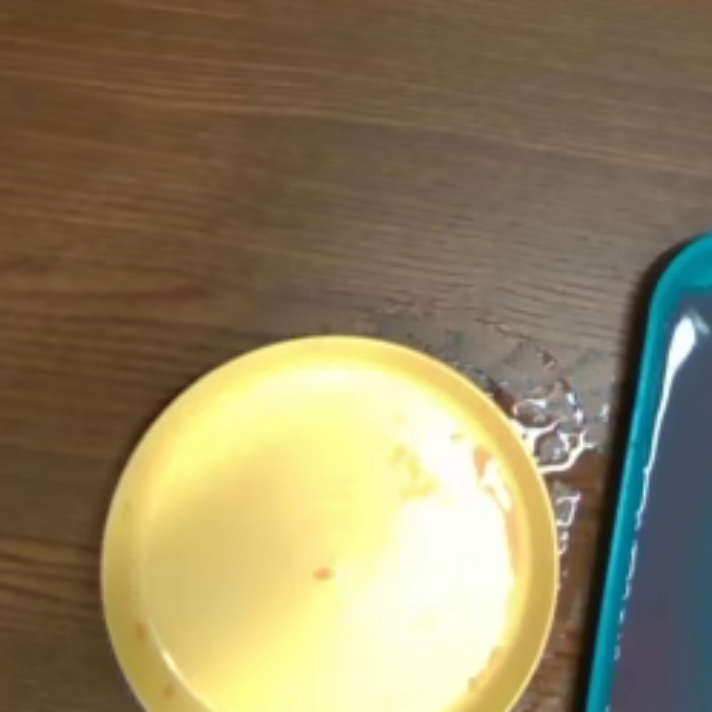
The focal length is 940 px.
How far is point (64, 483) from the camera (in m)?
0.405
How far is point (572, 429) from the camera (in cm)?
42.1
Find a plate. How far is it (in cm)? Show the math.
Position in the image: (334, 558)
Edge pixels: (101, 569), (558, 569)
Span in the image = 558 - 101 = 457 px
Actual span ≈ 19.2 cm
Distance = focal length · actual span / span in the image = 940 · 19.2 / 457 = 39.5 cm
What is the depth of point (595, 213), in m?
0.433
